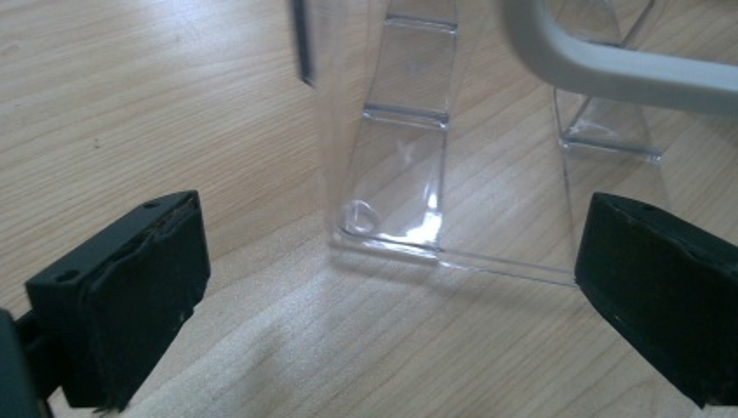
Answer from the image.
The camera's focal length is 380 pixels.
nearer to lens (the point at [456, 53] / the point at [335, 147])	The point at [335, 147].
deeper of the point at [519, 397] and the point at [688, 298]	The point at [519, 397].
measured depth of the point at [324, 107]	18.8 cm.
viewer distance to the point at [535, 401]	12.5 cm.
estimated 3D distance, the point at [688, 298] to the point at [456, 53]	18.7 cm.
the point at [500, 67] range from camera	21.1 cm.
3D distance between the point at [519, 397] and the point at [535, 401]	0.5 cm.
